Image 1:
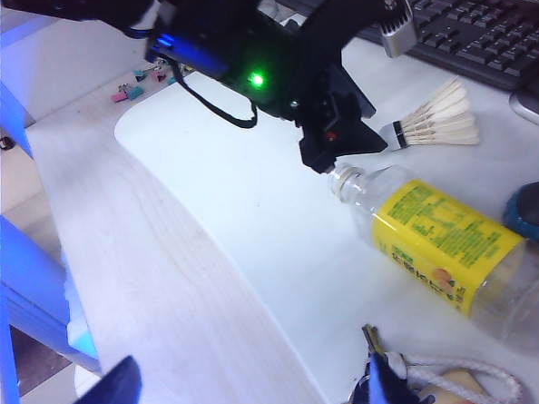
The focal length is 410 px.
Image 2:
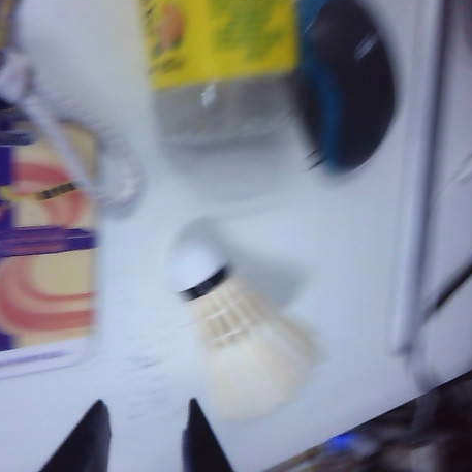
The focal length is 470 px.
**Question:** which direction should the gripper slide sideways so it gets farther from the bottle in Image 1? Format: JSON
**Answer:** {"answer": "left"}

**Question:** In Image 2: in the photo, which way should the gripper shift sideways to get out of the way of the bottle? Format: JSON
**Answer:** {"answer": "left"}

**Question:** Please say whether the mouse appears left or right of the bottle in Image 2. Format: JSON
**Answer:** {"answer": "right"}

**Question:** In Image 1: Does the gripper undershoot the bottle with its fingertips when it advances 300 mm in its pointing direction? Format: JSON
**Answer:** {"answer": false}

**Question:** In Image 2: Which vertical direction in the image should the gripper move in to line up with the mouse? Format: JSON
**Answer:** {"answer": "up"}

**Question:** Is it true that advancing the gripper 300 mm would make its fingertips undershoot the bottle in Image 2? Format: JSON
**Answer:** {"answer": false}

